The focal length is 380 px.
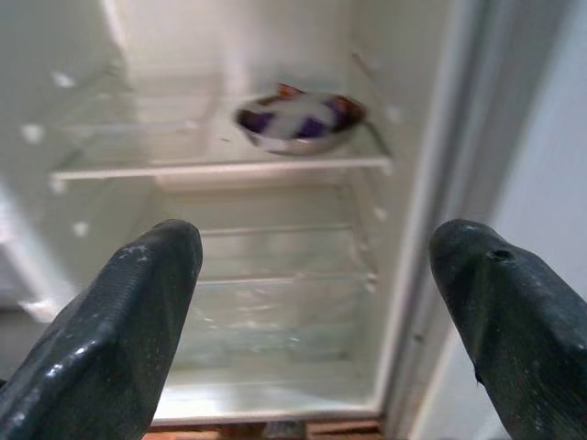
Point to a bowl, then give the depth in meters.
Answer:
[299, 122], 0.435 meters

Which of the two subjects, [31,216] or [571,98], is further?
[31,216]

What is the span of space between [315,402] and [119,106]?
1.745ft

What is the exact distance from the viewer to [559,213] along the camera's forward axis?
254mm

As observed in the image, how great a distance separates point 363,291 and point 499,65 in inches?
15.30

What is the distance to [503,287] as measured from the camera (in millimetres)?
71

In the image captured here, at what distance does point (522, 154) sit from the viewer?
0.242m

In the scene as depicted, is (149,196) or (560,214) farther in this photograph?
(149,196)

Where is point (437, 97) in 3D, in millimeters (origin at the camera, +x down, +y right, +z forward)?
(-95, 109, 288)

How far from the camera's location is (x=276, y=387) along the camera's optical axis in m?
0.633

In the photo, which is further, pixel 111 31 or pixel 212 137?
pixel 111 31

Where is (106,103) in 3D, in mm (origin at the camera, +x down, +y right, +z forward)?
(-152, -244, 479)

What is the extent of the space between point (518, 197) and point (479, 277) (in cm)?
21.0

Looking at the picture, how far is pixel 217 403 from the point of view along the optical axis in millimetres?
616

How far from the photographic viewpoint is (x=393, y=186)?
1.371 feet

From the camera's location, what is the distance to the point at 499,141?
0.257 meters

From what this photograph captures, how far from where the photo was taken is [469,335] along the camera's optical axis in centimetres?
8.5

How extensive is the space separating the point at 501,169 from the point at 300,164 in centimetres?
21.2
